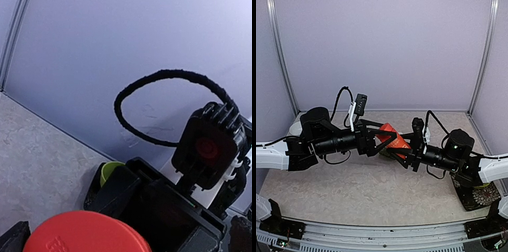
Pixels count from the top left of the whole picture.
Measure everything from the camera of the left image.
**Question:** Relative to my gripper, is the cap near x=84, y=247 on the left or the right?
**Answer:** left

